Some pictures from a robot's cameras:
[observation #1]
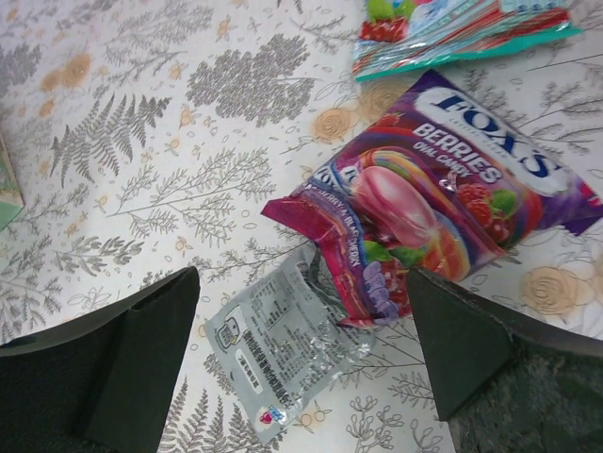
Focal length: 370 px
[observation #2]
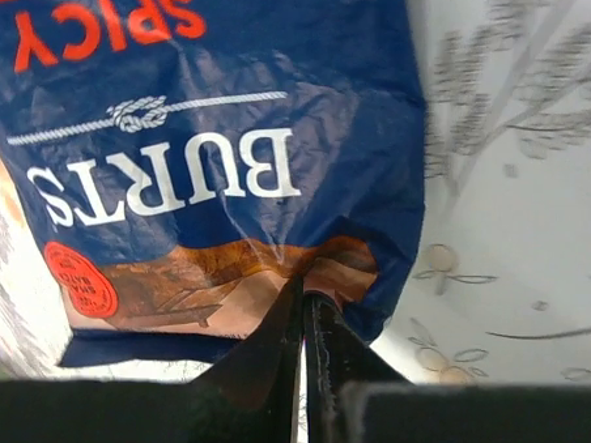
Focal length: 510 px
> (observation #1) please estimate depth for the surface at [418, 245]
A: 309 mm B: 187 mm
B: 187 mm
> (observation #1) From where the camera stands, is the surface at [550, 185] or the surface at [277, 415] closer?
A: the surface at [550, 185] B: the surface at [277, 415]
A: the surface at [550, 185]
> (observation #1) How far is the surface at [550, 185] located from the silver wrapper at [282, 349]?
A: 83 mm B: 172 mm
B: 172 mm
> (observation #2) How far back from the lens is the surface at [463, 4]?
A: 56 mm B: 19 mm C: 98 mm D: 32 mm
C: 98 mm
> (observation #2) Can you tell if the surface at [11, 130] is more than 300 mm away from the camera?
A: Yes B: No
B: No
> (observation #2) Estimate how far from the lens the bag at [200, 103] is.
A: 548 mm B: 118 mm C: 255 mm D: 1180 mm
B: 118 mm
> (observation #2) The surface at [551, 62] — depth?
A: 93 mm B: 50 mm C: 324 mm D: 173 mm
A: 93 mm
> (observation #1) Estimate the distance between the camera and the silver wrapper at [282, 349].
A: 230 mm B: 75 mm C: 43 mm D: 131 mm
A: 230 mm
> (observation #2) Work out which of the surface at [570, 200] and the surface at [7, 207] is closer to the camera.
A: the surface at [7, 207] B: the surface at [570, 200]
B: the surface at [570, 200]
